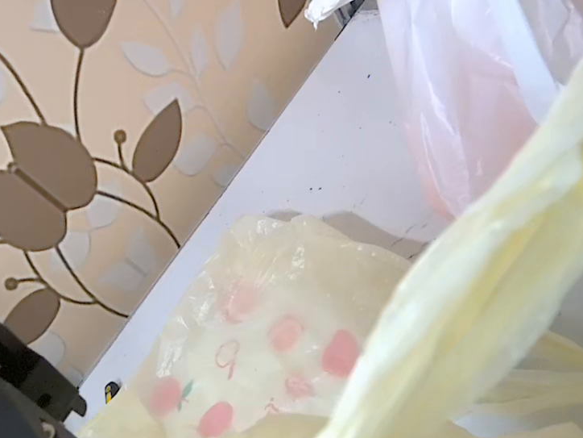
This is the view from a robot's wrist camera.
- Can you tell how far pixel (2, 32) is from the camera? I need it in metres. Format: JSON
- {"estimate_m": 0.610}
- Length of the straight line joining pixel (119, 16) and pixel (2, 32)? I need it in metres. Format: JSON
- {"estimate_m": 0.142}
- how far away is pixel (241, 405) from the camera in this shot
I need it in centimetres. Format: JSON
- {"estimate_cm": 50.6}
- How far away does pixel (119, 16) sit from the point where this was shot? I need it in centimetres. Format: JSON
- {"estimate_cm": 68.5}
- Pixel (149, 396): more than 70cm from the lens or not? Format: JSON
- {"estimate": false}
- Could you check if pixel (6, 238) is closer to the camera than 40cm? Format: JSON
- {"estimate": false}
